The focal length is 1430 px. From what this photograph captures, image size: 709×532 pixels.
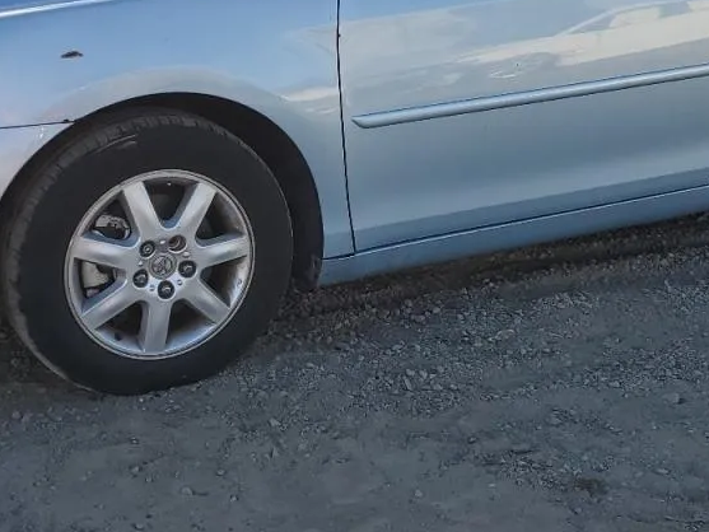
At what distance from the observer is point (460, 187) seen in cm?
402

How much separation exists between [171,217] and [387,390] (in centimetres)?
74

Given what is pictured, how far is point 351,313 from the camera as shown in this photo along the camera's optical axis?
14.2 feet

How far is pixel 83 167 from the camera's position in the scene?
11.3 feet

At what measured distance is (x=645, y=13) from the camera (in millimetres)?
4139

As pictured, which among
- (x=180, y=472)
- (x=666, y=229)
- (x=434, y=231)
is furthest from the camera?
(x=666, y=229)

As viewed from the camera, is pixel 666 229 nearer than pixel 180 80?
No

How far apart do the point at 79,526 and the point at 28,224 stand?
2.49 ft

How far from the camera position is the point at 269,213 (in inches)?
147

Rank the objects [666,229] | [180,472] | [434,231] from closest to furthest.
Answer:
[180,472] < [434,231] < [666,229]

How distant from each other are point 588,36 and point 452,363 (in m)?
1.01

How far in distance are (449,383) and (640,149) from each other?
1015 mm

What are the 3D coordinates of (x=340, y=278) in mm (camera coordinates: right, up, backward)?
(-39, -34, -3966)

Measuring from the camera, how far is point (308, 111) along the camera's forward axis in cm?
370

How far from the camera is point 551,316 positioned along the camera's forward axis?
14.2ft

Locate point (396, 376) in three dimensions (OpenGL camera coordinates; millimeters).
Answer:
(115, -301, -3889)

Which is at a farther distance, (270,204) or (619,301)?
(619,301)

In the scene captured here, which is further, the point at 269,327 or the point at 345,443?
the point at 269,327

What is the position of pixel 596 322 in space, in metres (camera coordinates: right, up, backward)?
(0.73, -0.17, -4.27)

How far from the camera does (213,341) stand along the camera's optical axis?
3.76m

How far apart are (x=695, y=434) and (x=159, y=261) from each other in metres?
1.42

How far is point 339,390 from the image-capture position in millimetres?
3798

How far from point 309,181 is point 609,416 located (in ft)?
3.27
